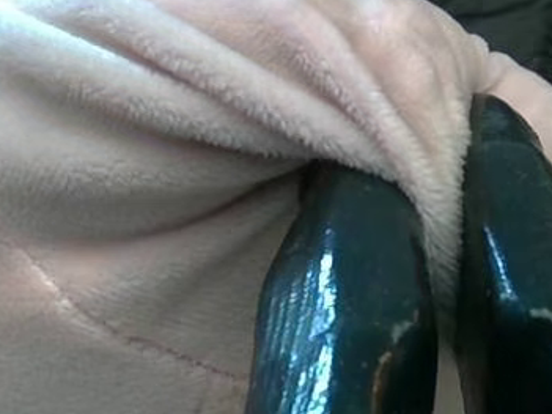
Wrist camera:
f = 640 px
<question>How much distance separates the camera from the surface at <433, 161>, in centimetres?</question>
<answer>About 7.0 centimetres.</answer>
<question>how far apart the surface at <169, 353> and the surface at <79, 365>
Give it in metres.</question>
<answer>About 0.013 metres.</answer>
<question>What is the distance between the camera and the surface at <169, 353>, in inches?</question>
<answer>About 3.6 inches.</answer>
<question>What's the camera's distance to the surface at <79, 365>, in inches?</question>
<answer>About 3.7 inches.</answer>
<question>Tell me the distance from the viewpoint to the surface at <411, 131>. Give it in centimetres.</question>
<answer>About 7.1 centimetres.</answer>
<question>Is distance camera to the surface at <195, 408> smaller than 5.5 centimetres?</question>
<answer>Nope.</answer>
